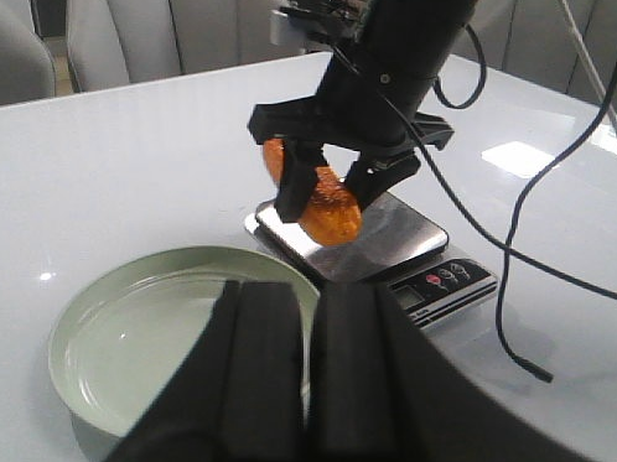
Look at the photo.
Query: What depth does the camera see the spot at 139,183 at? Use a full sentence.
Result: The distance from the camera to the spot at 139,183 is 66.9 centimetres.
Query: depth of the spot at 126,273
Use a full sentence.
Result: The range from the camera to the spot at 126,273 is 49.6 centimetres.
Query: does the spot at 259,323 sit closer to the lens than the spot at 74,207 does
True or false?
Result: True.
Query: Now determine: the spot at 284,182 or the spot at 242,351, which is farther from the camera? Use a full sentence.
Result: As for the spot at 284,182 and the spot at 242,351, the farther away is the spot at 284,182.
